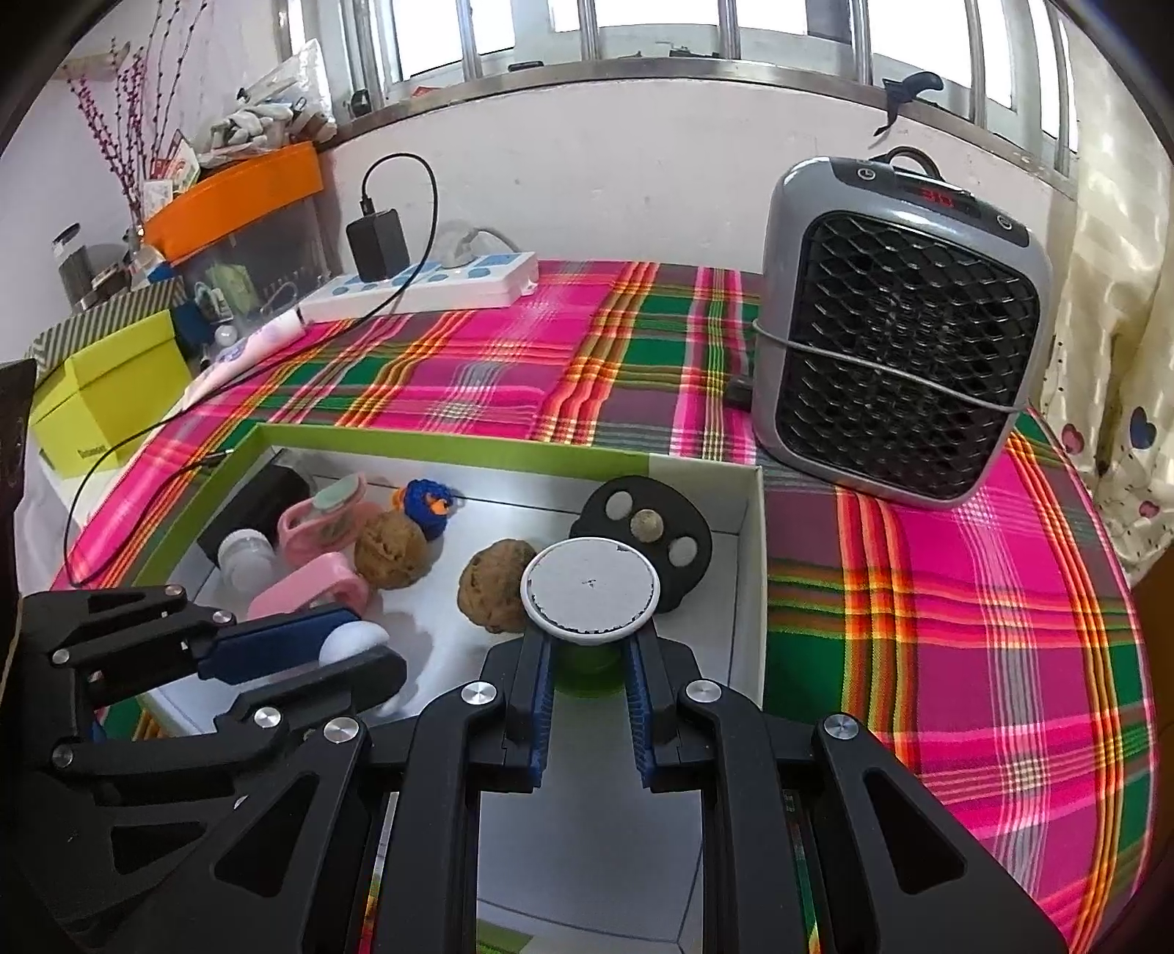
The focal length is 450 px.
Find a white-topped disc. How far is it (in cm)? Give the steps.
Position in the image: (588, 591)
Edges: (521, 591), (660, 591)
Apparent size = 660 - 521 = 139 px
Real size ≈ 3.4 cm
Distance from the camera = focal length * real size / apparent size = 450 * 3.4 / 139 = 11.0 cm
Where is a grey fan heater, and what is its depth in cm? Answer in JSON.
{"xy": [902, 326], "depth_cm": 11.5}
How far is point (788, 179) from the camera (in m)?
0.119
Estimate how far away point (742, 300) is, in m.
0.320
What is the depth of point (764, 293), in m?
0.149
